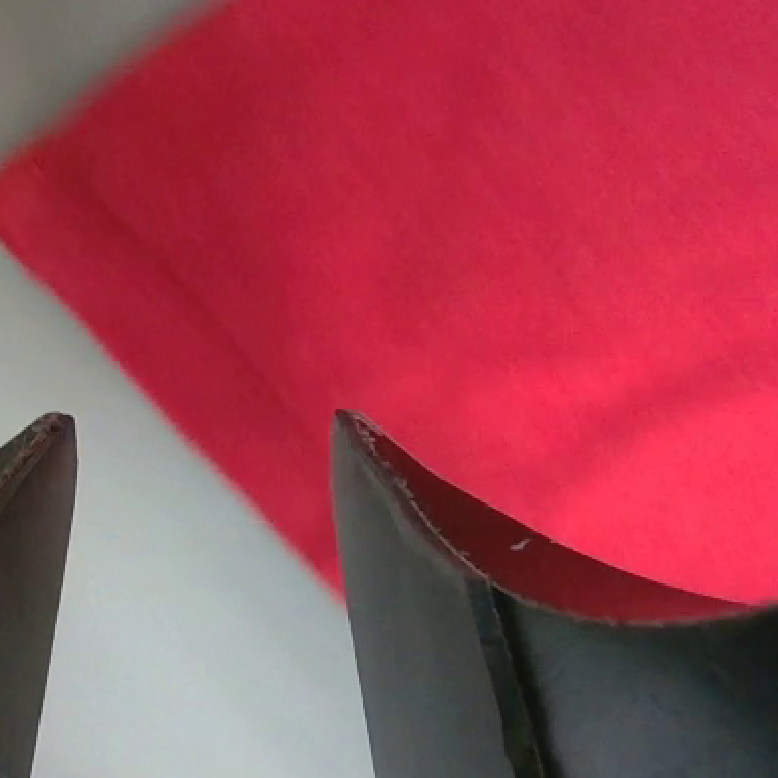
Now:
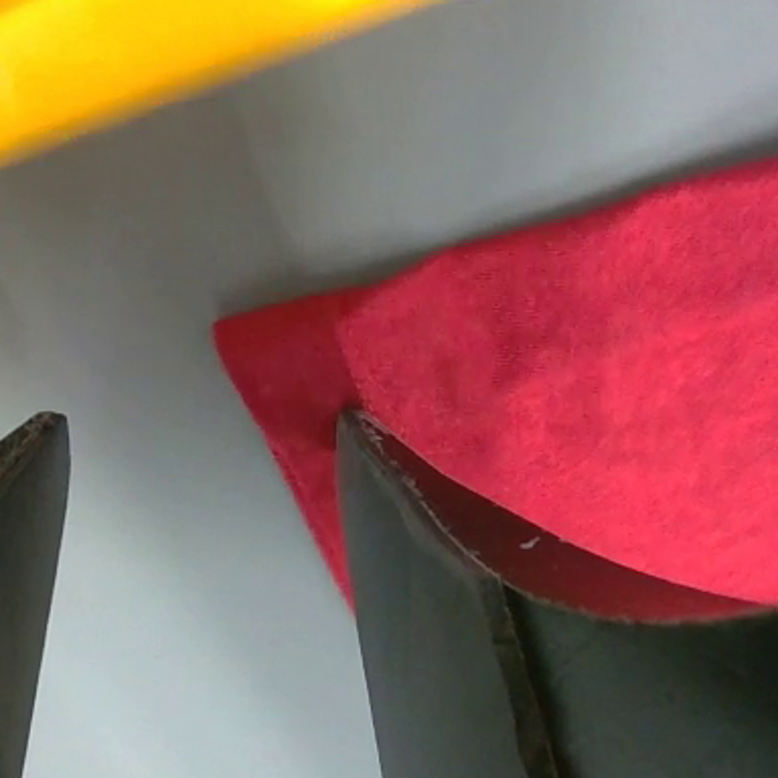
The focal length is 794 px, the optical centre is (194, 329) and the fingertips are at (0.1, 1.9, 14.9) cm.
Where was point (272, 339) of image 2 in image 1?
[29, 193]
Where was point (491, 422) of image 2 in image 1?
[244, 243]
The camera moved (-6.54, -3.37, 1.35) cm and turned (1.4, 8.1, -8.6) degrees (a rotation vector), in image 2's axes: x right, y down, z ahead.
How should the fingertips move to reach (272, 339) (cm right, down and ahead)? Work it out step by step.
In image 1: (29, 193)
Lens distortion: small
Corrected for the turn = (29, 193) rotated by (-1.4, -8.1, 8.6) degrees = (-69, 175)
Shift in x = -69 − 272 = -341 px
Pixels from centre = -69 − 194 = -263 px
Depth = (focal length × move right − pixels from centre × move ahead) ÷ shift = (794 × (-6.54) − (-263) × 1.35) ÷ (-341) = (-5192.76 − (-355.05)) ÷ (-341) = -4837.71 ÷ (-341) = 14.2 cm
Right of the camera = (x − centre x) × depth ÷ focal length = (272 − 194) × 14.2 ÷ 794 = 1.4 cm
Down from the camera = (y − centre y) × depth ÷ focal length = (339 − 329) × 14.2 ÷ 794 = 0.2 cm
Offset = (right, down, depth) − fingertips = (1.4, 0.2, 14.2) − (0.1, 1.9, 14.9) = (1.3, -1.7, -0.7) cm
If I closed now, would that point be between the fingertips? maybe
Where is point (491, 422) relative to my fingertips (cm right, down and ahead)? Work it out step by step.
In image 1: (244, 243)
Lens distortion: small
Corrected for the turn = (244, 243) rotated by (-1.4, -8.1, 8.6) degrees = (143, 263)
Shift in x = 143 − 491 = -348 px
Pixels from centre = 143 − 194 = -51 px
Depth = (focal length × move right − pixels from centre × move ahead) ÷ shift = (794 × (-6.54) − (-51) × 1.35) ÷ (-348) = (-5192.76 − (-68.85)) ÷ (-348) = -5123.91 ÷ (-348) = 14.7 cm
Right of the camera = (x − centre x) × depth ÷ focal length = (491 − 194) × 14.7 ÷ 794 = 5.5 cm
Down from the camera = (y − centre y) × depth ÷ focal length = (422 − 329) × 14.7 ÷ 794 = 1.7 cm
Offset = (right, down, depth) − fingertips = (5.5, 1.7, 14.7) − (0.1, 1.9, 14.9) = (5.4, -0.2, -0.2) cm
If I closed now, would that point be between the fingertips? no
